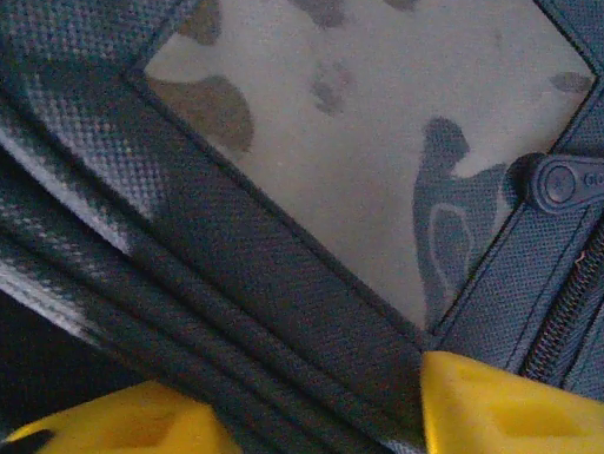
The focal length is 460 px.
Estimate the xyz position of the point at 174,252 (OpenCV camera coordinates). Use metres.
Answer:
(-0.019, 0.004, 0.072)

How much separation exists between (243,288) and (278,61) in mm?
40

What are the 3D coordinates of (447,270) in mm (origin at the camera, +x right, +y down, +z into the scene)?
(32, 9, 99)

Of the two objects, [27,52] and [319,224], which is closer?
[27,52]

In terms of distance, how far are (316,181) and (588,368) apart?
0.272 feet

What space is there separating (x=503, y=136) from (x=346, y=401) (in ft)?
0.235

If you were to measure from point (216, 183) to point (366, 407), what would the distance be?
1.86 inches

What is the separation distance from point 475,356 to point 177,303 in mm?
66

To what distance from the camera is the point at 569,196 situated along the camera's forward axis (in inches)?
4.20

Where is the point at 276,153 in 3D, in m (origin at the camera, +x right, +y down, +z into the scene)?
(-0.005, -0.013, 0.084)

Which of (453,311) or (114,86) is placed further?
(453,311)

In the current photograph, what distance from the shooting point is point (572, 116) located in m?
0.112

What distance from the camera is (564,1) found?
107mm

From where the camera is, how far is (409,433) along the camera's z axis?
85 millimetres

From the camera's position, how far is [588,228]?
0.109 m

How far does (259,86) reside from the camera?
81 millimetres

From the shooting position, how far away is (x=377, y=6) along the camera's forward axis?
9.5cm

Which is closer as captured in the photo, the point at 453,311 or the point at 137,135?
the point at 137,135

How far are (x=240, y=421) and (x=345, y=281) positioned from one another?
3.1cm

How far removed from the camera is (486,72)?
10.4cm

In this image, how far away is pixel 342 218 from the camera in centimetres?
9.4
